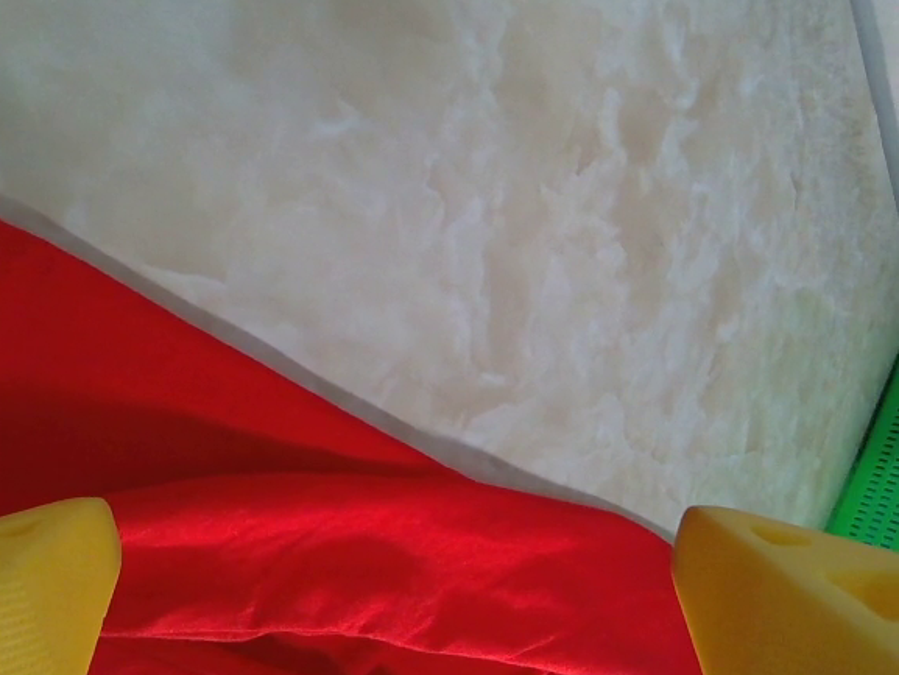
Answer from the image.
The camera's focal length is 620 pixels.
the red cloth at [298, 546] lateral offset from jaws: left: 3 cm
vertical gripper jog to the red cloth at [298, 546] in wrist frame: down: 7 cm
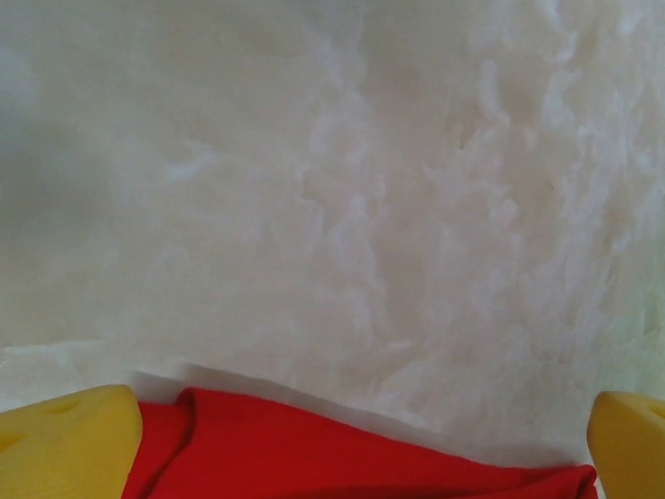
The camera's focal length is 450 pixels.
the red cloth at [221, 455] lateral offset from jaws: left: 5 cm
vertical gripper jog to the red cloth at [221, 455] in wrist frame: down: 6 cm
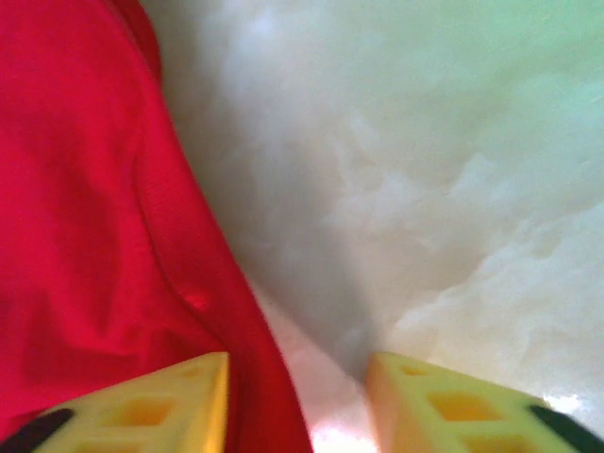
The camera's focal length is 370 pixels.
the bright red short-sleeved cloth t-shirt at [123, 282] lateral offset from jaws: left: 5 cm
